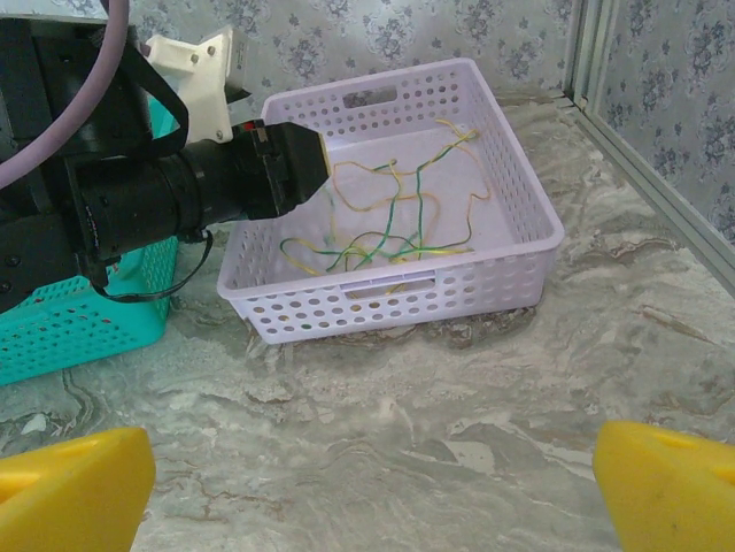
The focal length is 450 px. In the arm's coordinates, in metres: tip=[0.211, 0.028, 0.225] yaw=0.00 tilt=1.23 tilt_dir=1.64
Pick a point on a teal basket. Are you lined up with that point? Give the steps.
Teal basket: at (64, 327)
Where the gripper would land if it went straight down: below the image
Error right in the image: about -0.273 m
Error up in the image: about 0.182 m
Image right, in the arm's axes = (cos(yaw), sin(yaw)) = (cos(0.00), sin(0.00)) = (1.000, 0.000)
Image up, in the arm's axes = (-sin(yaw), cos(yaw)) = (0.000, 1.000)
Move = error right * image right + error up * image up = -0.273 * (1.000, 0.000) + 0.182 * (0.000, 1.000) = (-0.273, 0.182) m
New position = tip + move = (0.211, 0.028) + (-0.273, 0.182) = (-0.062, 0.210) m
Length of the move = sqrt((-0.273)^2 + 0.182^2) = 0.328 m
Lined up (within 0.02 m)? 0.328 >= 0.02, so no
